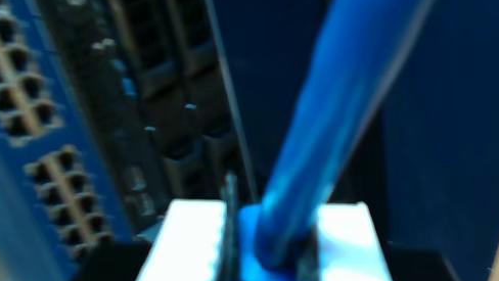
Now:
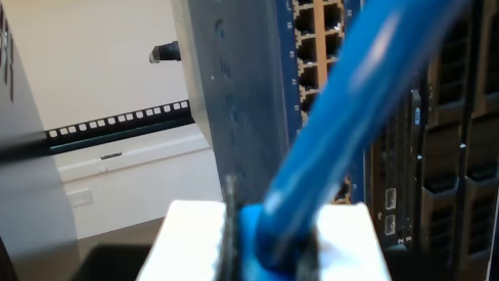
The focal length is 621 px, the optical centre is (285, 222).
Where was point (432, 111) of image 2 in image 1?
[142, 79]
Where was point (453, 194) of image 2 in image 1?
[198, 157]
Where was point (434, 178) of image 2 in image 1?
[173, 145]
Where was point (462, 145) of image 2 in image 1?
[189, 105]
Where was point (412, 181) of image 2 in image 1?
[149, 153]
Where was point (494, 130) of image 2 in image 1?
[214, 83]
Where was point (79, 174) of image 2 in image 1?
out of view
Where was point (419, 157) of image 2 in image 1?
[149, 128]
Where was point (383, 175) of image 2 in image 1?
[117, 156]
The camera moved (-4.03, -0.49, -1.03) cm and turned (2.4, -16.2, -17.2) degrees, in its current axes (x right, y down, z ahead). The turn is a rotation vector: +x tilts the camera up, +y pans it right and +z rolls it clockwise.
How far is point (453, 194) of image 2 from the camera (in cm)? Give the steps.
Same point in image 1: (198, 157)
Lens distortion: small
Corrected for the turn = (198, 157) rotated by (-2.4, 16.2, 17.2) degrees = (391, 186)
Shift in x = 391 − 453 = -62 px
Pixels from centre = 391 − 285 = 106 px
Depth = (focal length × move right − pixels from centre × move ahead) ÷ shift = (621 × (-4.03) − 106 × (-1.03)) ÷ (-62) = (-2502.63 − (-109.18)) ÷ (-62) = -2393.45 ÷ (-62) = 38.6 cm
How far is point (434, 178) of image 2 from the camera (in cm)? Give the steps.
Same point in image 1: (173, 145)
Lens distortion: small
Corrected for the turn = (173, 145) rotated by (-2.4, 16.2, 17.2) degrees = (371, 168)
Shift in x = 371 − 434 = -63 px
Pixels from centre = 371 − 285 = 86 px
Depth = (focal length × move right − pixels from centre × move ahead) ÷ shift = (621 × (-4.03) − 86 × (-1.03)) ÷ (-63) = (-2502.63 − (-88.58)) ÷ (-63) = -2414.05 ÷ (-63) = 38.3 cm
